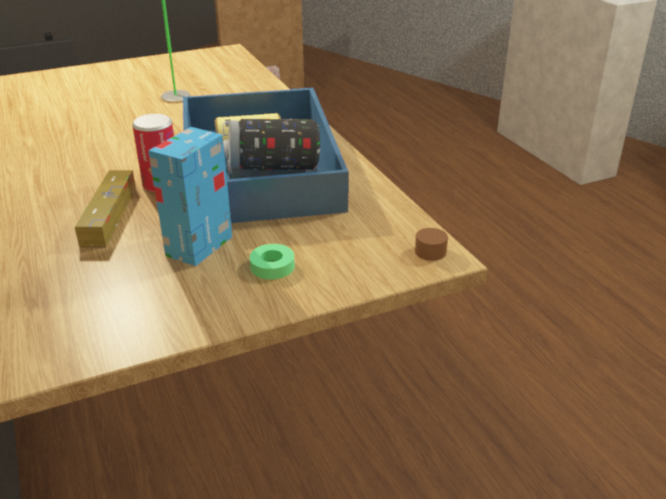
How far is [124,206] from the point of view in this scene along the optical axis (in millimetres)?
1192

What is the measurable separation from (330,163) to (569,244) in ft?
5.182

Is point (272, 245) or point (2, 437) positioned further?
point (2, 437)

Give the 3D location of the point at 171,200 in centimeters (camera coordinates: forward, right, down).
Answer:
(101.1, -22.7, -7.0)

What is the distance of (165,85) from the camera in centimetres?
168.9

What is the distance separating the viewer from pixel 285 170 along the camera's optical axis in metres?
1.229

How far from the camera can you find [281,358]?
2.092 m

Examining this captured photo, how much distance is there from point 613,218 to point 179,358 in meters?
2.252

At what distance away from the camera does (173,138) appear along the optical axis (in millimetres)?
1018

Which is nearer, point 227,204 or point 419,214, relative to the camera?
point 227,204

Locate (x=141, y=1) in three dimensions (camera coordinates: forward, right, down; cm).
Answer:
(412.9, -109.5, -142.4)

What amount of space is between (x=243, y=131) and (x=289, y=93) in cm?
33.7

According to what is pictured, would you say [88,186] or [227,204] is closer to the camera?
[227,204]

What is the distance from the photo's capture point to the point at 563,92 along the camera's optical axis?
293.6cm

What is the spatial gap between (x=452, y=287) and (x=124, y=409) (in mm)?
1205

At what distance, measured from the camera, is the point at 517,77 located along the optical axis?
3.187 metres

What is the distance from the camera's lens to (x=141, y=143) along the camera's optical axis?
3.917 feet

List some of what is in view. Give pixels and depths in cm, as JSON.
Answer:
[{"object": "box", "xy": [106, 209], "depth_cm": 112.6}, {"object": "cap", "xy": [431, 244], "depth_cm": 105.2}]
